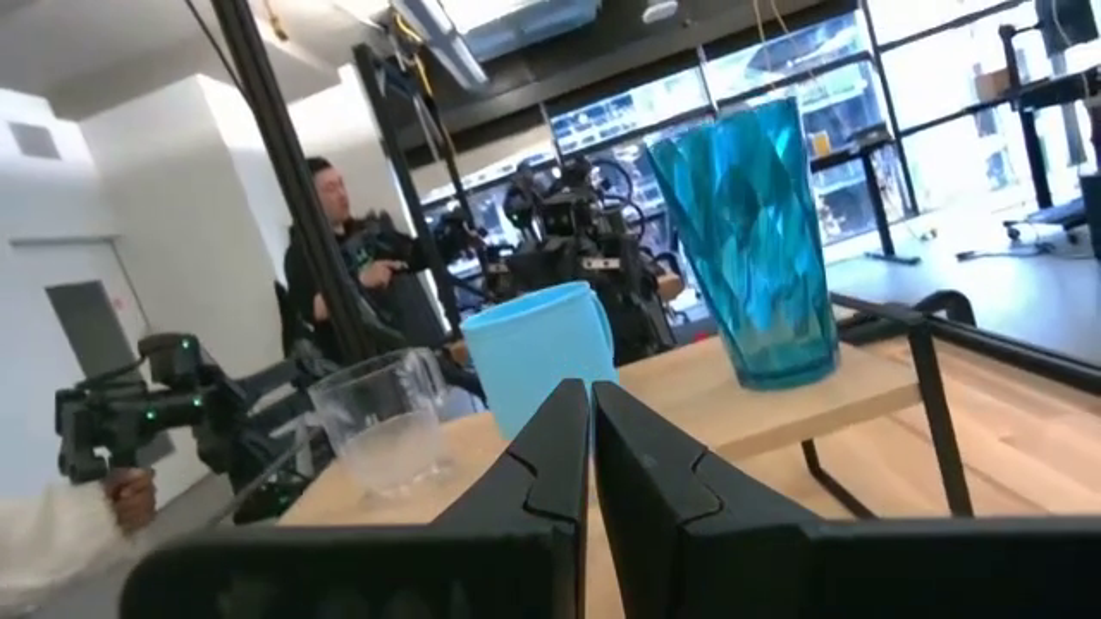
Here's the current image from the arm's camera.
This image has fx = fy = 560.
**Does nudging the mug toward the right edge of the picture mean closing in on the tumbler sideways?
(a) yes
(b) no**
a

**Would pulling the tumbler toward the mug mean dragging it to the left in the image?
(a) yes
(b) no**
a

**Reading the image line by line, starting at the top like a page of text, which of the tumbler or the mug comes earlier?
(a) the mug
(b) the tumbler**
b

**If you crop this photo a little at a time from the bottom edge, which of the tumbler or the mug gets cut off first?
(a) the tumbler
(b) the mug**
b

